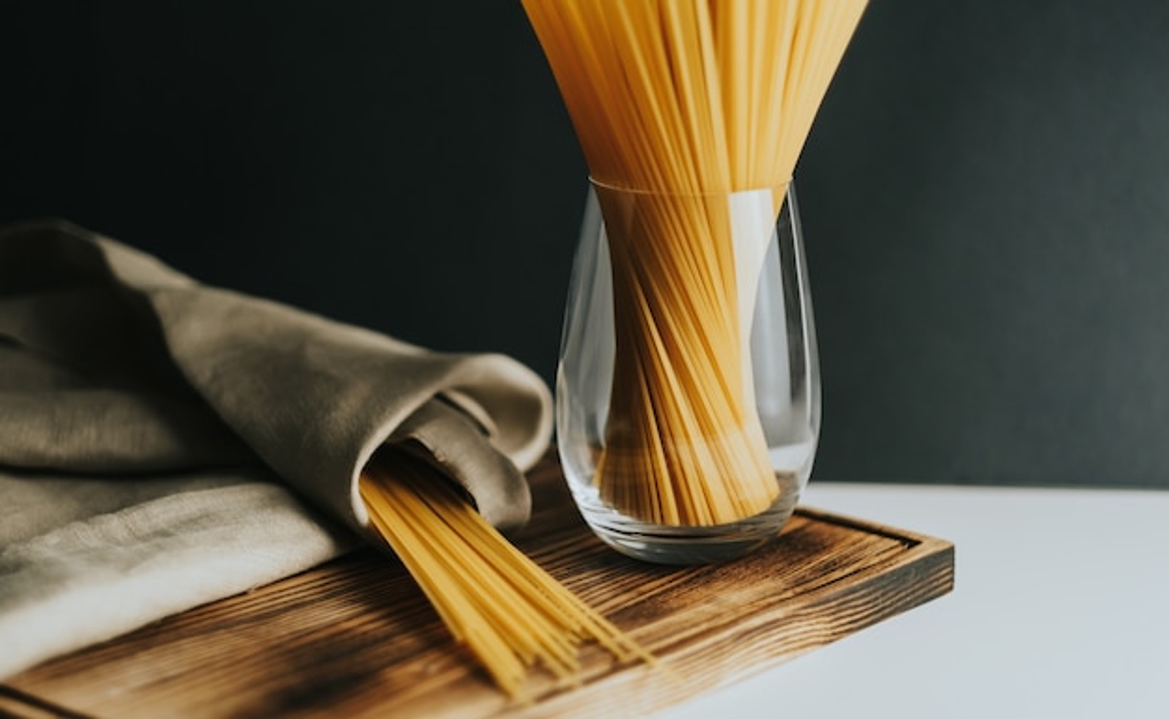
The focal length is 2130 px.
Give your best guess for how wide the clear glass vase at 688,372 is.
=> 8.9 cm
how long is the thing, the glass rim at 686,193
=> 6.6 cm
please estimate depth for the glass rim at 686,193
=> 70.5 cm
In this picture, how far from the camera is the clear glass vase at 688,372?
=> 71.8 cm
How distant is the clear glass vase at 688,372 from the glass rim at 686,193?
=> 6.1 cm
